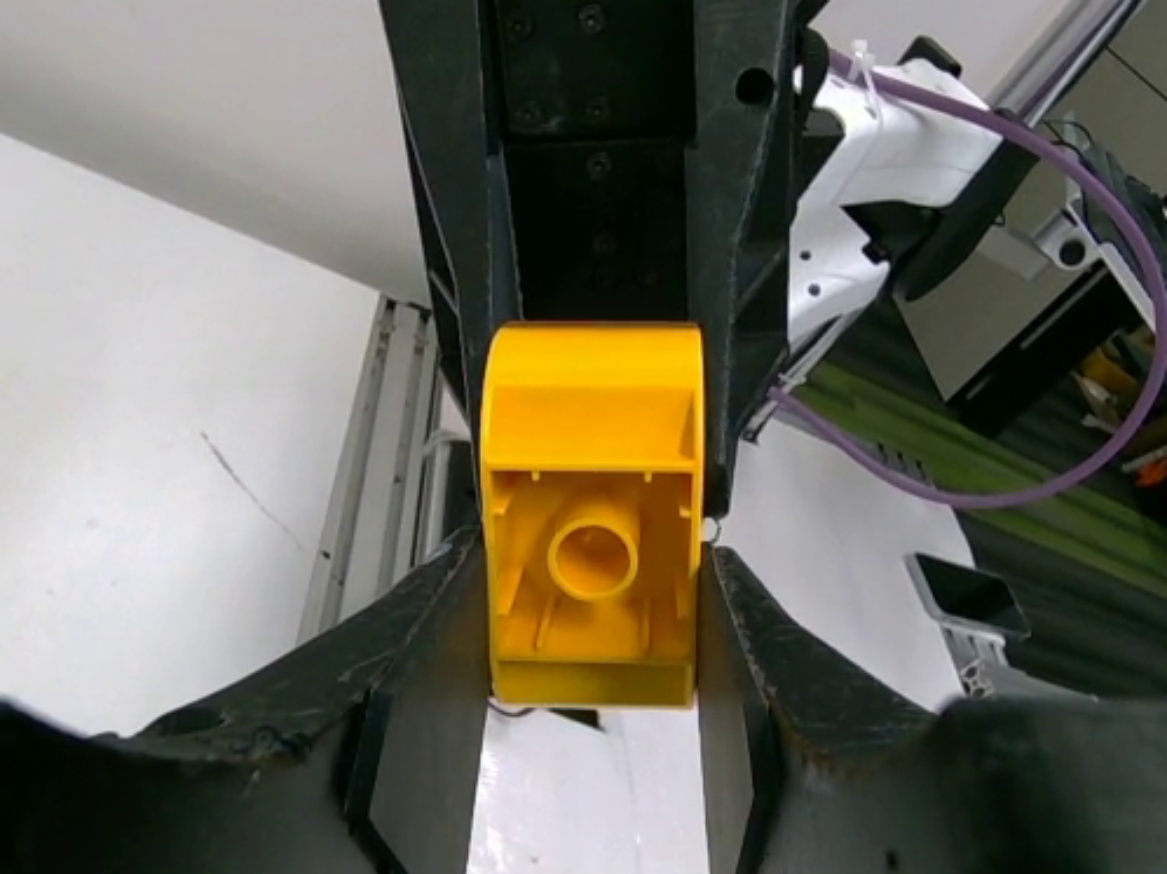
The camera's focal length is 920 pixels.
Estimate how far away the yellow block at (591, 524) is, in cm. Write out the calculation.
True span ≈ 5.8 cm
Endpoints: (591, 326), (591, 706)
Apparent span = 706 − 326 = 380 px
Depth = focal length × true span / apparent span = 920 × 5.8 / 380 = 14.0 cm
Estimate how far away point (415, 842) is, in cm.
9.2
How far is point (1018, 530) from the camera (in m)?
3.190
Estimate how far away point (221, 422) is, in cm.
57.6
